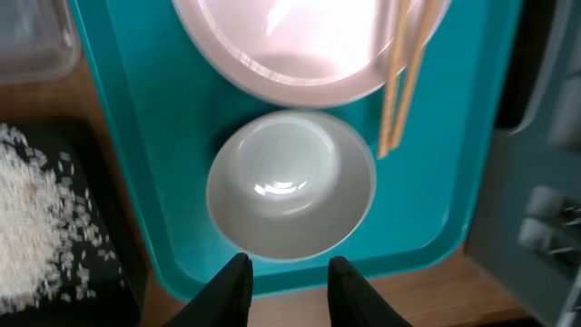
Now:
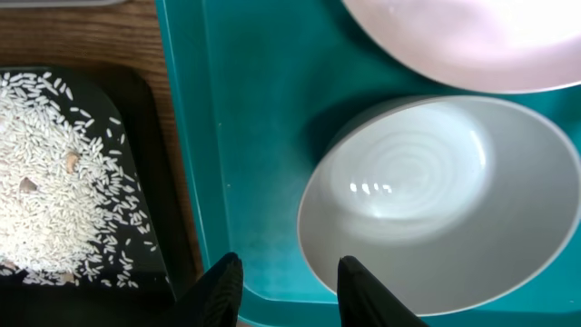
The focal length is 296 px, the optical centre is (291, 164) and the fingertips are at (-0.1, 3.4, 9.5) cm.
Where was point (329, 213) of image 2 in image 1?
[240, 203]
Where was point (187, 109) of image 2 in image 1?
[122, 140]
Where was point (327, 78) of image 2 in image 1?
[216, 108]
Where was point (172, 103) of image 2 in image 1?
[110, 136]
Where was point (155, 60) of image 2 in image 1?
[93, 109]
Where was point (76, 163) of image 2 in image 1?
[33, 196]
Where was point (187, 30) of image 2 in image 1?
[116, 88]
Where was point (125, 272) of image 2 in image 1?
[83, 284]
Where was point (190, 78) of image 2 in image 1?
[121, 119]
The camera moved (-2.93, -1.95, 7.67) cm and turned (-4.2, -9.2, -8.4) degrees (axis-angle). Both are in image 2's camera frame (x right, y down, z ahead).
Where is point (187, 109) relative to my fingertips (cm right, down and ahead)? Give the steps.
In image 1: (122, 140)
Lens distortion: small
Corrected for the turn = (122, 140) rotated by (4.2, 9.2, 8.4) degrees = (185, 101)
Shift in y = 101 − 109 = -8 px, too small to triangulate
Estimated depth ≈ 15.0 cm
Right of the camera = (x − centre x) × depth / focal length = (187 − 291) × 15.0 / 296 = -5.3 cm
Down from the camera = (y − centre y) × depth / focal length = (109 − 164) × 15.0 / 296 = -2.8 cm
From the fingertips = (right, down, depth) − fingertips = (-5.3, -2.8, 15.0) − (-0.1, 3.4, 9.5) = (-5.2, -6.2, 5.5) cm
Between the fingers? no
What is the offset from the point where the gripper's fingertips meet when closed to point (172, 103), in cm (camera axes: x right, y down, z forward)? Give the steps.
In image 1: (110, 136)
Lens distortion: small
Corrected for the turn = (110, 136) rotated by (4.2, 9.2, 8.4) degrees = (175, 96)
Shift in y = 96 − 103 = -7 px, too small to triangulate
Estimated depth ≈ 14.6 cm
Right of the camera = (x − centre x) × depth / focal length = (172 − 291) × 14.6 / 296 = -5.9 cm
Down from the camera = (y − centre y) × depth / focal length = (103 − 164) × 14.6 / 296 = -3.0 cm
From the fingertips = (right, down, depth) − fingertips = (-5.9, -3.0, 14.6) − (-0.1, 3.4, 9.5) = (-5.8, -6.4, 5.1) cm
Between the fingers? no
